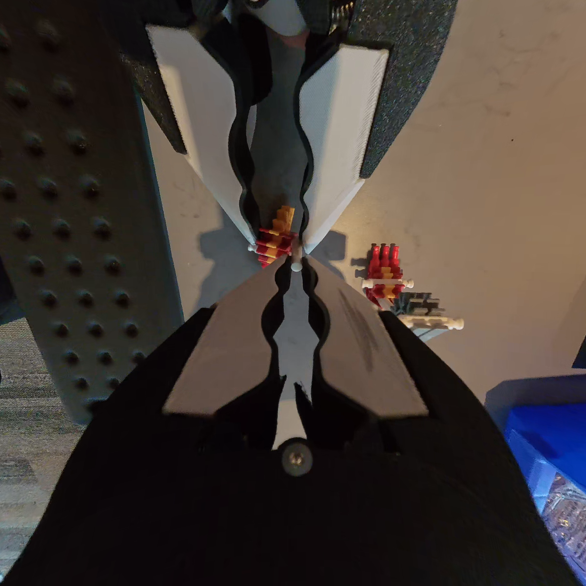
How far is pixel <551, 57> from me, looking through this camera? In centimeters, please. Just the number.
14.1
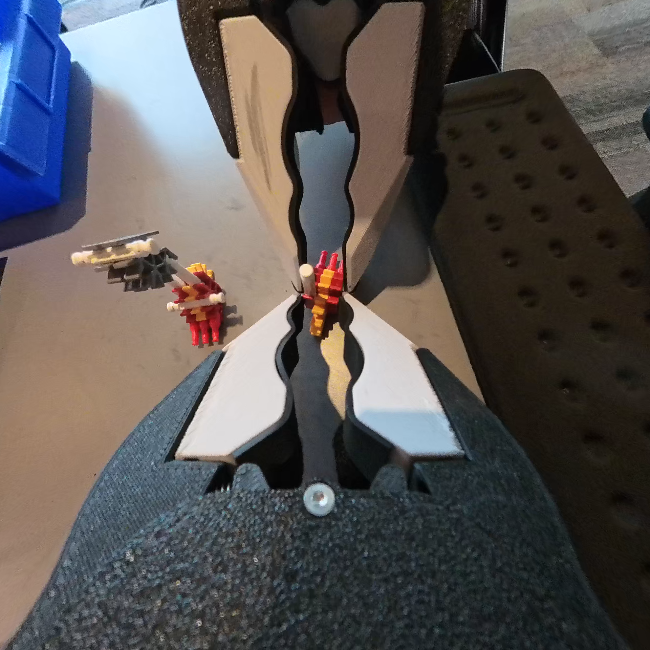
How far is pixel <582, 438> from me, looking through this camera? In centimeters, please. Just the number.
11.1
